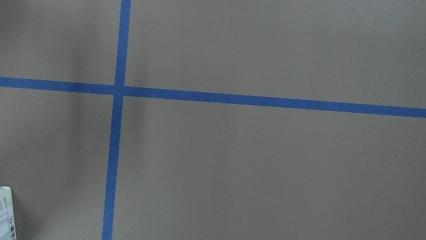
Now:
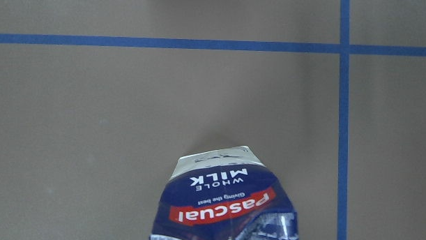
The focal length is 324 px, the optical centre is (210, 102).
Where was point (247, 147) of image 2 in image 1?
[7, 187]
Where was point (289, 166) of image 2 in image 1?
[52, 208]
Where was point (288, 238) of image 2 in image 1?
out of view
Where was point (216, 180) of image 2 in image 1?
out of view
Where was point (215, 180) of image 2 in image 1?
out of view
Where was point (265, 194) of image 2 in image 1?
out of view
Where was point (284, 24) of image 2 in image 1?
[56, 62]
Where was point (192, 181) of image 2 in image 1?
out of view
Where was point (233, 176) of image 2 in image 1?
out of view
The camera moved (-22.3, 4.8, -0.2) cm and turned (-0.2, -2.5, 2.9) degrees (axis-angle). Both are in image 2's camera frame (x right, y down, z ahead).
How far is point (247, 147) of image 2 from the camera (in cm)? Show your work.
Same point in image 1: (7, 187)
Lens distortion: small
Corrected for the turn = (7, 187) rotated by (0.2, 2.5, -2.9) degrees = (31, 193)
Disparity in x = 31 − 247 = -216 px
Pixels from centre = 31 − 210 = -179 px
Depth = (focal length × move right − pixels from centre × move ahead) / disparity = (324 × (-22.3) − (-179) × (-0.2)) / (-216) = (-7225.2 − 35.8) / (-216) = -7261 / (-216) = 33.6 cm
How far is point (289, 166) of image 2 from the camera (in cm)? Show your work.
Same point in image 1: (52, 208)
Lens distortion: small
Corrected for the turn = (52, 208) rotated by (0.2, 2.5, -2.9) degrees = (75, 212)
Disparity in x = 75 − 289 = -214 px
Pixels from centre = 75 − 210 = -135 px
Depth = (focal length × move right − pixels from centre × move ahead) / disparity = (324 × (-22.3) − (-135) × (-0.2)) / (-214) = (-7225.2 − 27) / (-214) = -7252.2 / (-214) = 33.9 cm
